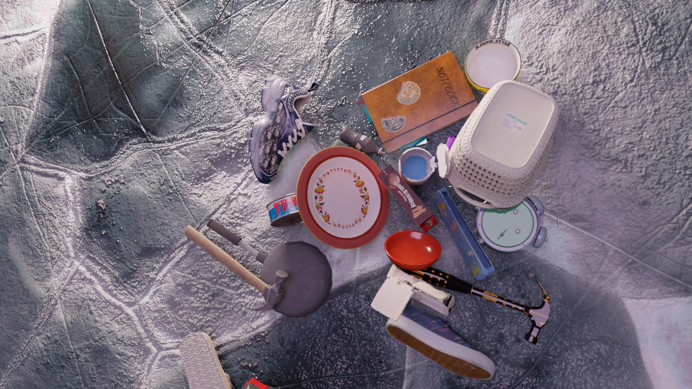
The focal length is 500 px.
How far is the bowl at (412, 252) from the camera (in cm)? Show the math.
Edges: (384, 250), (441, 250)
Real size parallel to the image plane ≈ 12.3 cm
Apparent size = 441 − 384 = 57 px
Depth = focal length × real size / apparent size = 500 × 12.3 / 57 = 107.9 cm
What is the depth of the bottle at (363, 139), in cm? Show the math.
Edges: (339, 132), (382, 152)
Real size parallel to the image plane ≈ 11.1 cm
Apparent size = √((382 − 339)² + (152 − 132)²) = 47 px
Depth = focal length × real size / apparent size = 500 × 11.1 / 47 = 118.1 cm
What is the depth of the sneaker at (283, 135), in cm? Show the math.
Edges: (293, 84), (268, 183)
Real size parallel to the image plane ≈ 24.5 cm
Apparent size = √((293 − 268)² + (183 − 84)²) = 102 px
Depth = focal length × real size / apparent size = 500 × 24.5 / 102 = 120.1 cm
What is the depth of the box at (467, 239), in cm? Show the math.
Edges: (437, 191), (486, 277)
Real size parallel to the image plane ≈ 21.0 cm
Apparent size = √((486 − 437)² + (277 − 191)²) = 99 px
Depth = focal length × real size / apparent size = 500 × 21.0 / 99 = 106.1 cm
